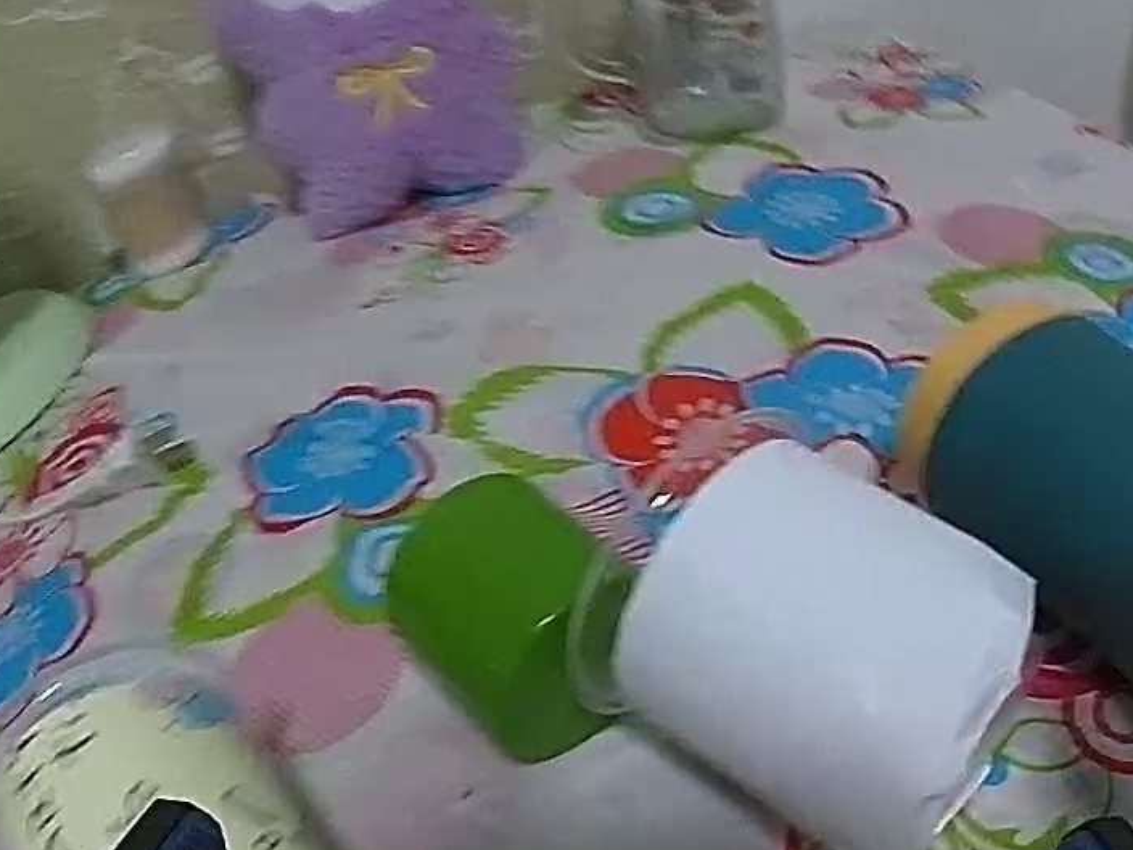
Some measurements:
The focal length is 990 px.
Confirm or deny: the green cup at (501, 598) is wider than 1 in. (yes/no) yes
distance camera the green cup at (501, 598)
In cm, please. approx. 20.7 cm
